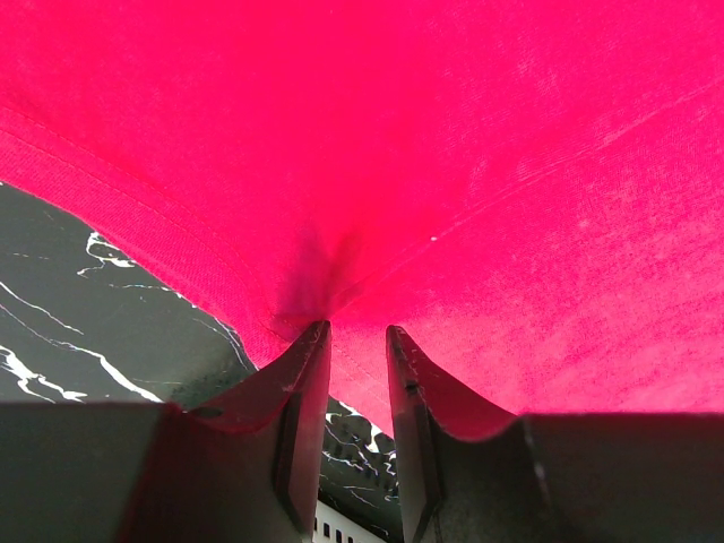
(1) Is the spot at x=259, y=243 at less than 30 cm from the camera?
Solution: yes
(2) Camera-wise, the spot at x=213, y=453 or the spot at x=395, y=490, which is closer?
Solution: spot at x=213, y=453
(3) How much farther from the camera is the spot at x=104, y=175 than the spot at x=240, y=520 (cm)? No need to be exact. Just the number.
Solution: 7
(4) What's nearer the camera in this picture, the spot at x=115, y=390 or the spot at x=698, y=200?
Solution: spot at x=698, y=200
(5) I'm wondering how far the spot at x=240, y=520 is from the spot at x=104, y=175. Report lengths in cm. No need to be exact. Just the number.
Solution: 11
